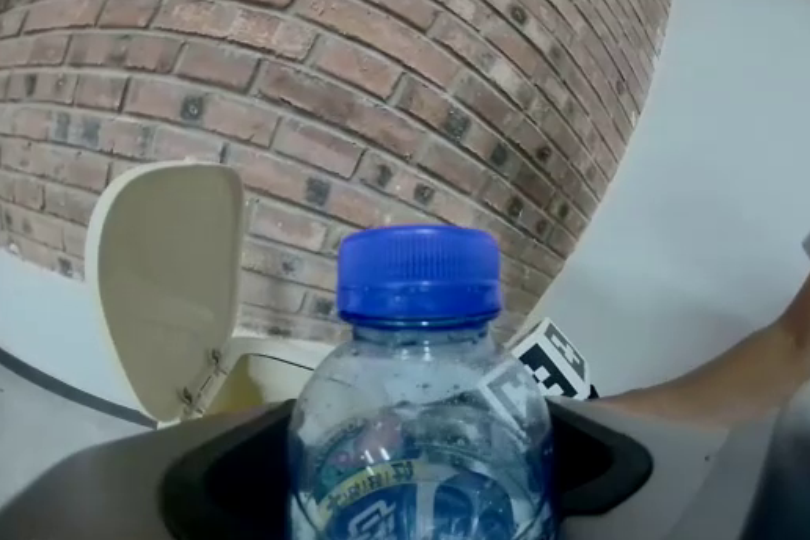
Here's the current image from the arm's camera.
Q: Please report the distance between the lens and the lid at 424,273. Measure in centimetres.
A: approximately 8 cm
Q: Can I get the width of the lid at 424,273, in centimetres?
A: approximately 3 cm
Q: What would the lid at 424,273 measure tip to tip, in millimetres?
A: approximately 59 mm
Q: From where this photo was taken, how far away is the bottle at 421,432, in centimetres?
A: approximately 7 cm
